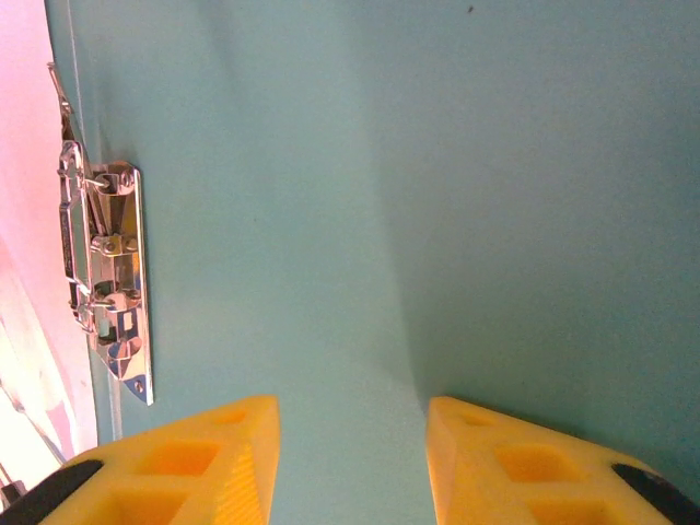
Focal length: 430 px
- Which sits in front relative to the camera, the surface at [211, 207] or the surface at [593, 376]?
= surface at [593, 376]
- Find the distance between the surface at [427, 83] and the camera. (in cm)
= 7.9
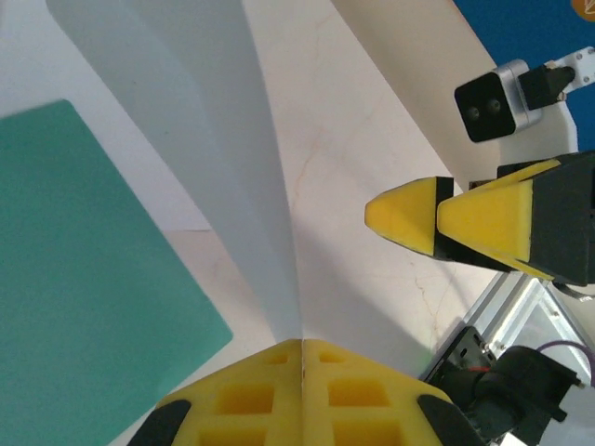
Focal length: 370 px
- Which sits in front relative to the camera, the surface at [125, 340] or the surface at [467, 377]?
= surface at [125, 340]
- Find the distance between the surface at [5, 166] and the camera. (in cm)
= 33.8
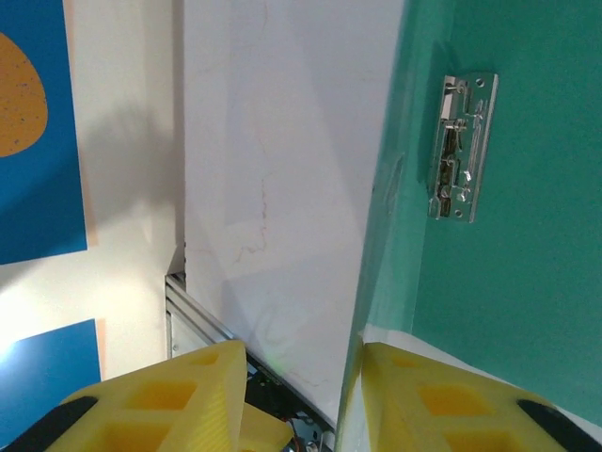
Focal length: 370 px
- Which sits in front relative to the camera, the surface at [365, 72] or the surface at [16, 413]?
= surface at [365, 72]
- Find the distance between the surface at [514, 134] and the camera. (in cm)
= 24.2
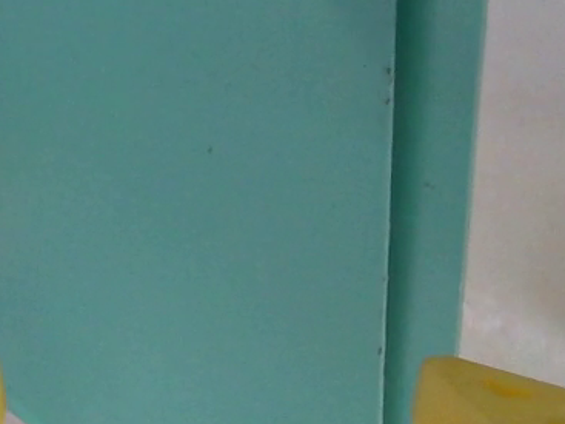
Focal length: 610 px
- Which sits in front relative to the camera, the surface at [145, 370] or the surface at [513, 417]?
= surface at [513, 417]
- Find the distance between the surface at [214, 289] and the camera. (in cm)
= 16.0
